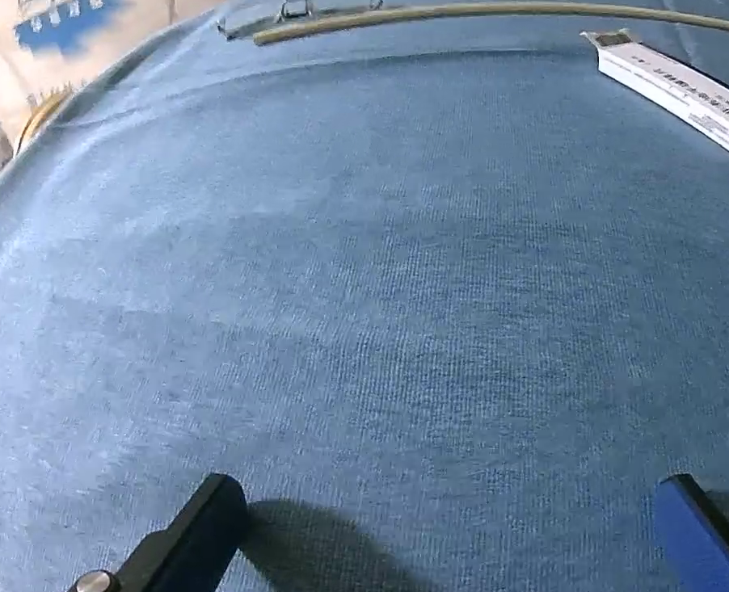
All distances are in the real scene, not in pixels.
**Question:** The spot at pixel (193, 511) and the spot at pixel (52, 501): distance?
**Answer:** The distance is about 2.8 in.

**Question:** The spot at pixel (669, 159) and the spot at pixel (133, 332): distance?
**Answer:** The distance is about 9.0 in.

**Question:** The spot at pixel (523, 269) and the spot at pixel (208, 250): distance?
**Answer:** The distance is about 4.5 in.

**Question:** Who is nearer to the camera, the spot at pixel (193, 511) or the spot at pixel (523, 269)?
**Answer:** That would be the spot at pixel (193, 511).

**Question:** How far back from the lens is the spot at pixel (133, 332)?
**Answer:** Depth: 6.3 in.

**Question:** Tell me how far into the scene the spot at pixel (669, 159) sits, measured from the camera.
**Answer:** About 7.3 in.

**Question:** Do you think the spot at pixel (611, 138) or the spot at pixel (52, 501) is closer to the camera?
**Answer:** The closer one is the spot at pixel (52, 501).

**Question:** Let me know the depth of the spot at pixel (208, 250).
**Answer:** I'd say 7.1 in.

